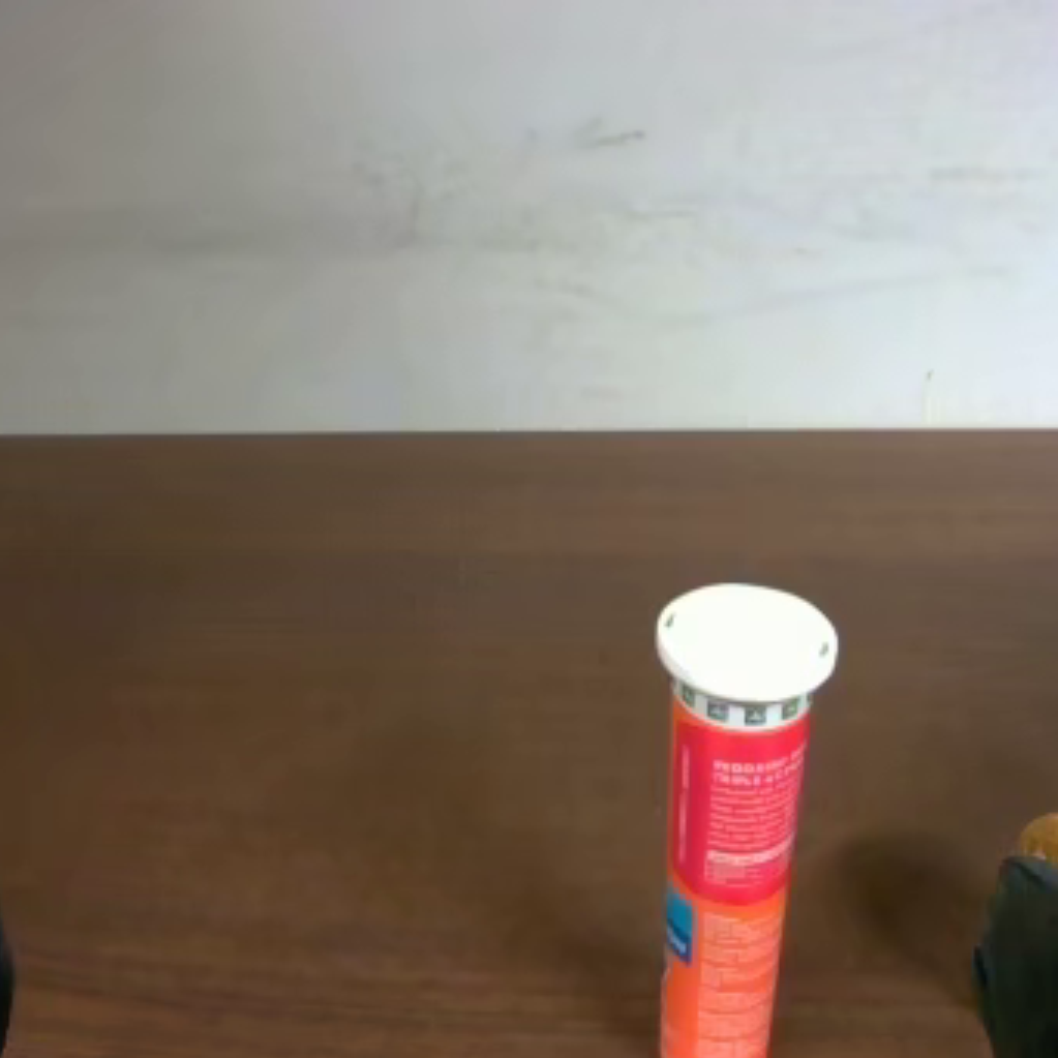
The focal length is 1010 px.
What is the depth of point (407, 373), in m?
0.627
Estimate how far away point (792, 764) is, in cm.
18.8
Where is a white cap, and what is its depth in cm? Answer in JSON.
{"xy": [743, 637], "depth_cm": 18.8}
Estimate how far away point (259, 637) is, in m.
0.455
